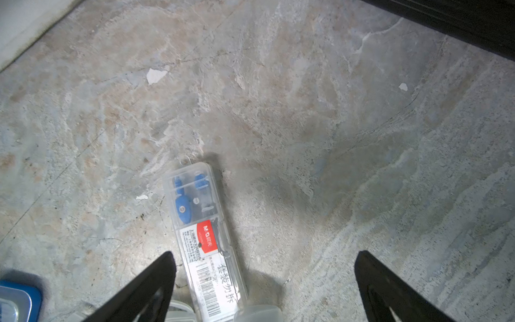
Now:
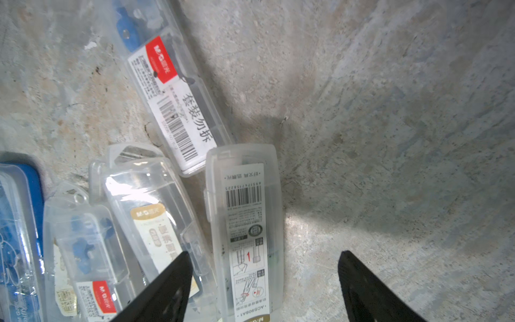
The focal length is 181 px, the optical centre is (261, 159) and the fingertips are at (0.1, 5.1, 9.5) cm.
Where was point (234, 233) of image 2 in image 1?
out of view
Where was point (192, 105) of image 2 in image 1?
[224, 273]
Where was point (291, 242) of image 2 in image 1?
out of view
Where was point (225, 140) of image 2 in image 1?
[244, 300]
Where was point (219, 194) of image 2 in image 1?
out of view
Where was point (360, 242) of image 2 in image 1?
out of view
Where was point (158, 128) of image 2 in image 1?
[192, 285]
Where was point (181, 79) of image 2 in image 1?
[220, 253]
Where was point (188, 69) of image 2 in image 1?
[225, 244]
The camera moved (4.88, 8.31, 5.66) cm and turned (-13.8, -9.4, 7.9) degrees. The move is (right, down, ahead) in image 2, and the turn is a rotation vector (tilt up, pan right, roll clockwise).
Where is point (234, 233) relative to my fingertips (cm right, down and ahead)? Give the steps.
Match in image 1: out of view, so can't triangulate
Depth ~ 10.8 cm
Right of the camera ~ -1.6 cm
Down from the camera ~ 4.1 cm
From the fingertips = (right, down, depth) - fingertips = (-1.6, 4.1, 10.8) - (0.1, 5.1, 9.5) = (-1.7, -1.0, 1.3) cm
Is that point where the fingertips would close? no
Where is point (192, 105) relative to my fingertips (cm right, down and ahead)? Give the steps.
Match in image 1: (224, 273)
Lens distortion: small, but non-square pixels can throw off triangulation
Depth ~ 11.7 cm
Right of the camera ~ -4.4 cm
Down from the camera ~ -3.3 cm
From the fingertips = (right, down, depth) - fingertips = (-4.4, -3.3, 11.7) - (0.1, 5.1, 9.5) = (-4.5, -8.4, 2.2) cm
Is that point where the fingertips would close? no
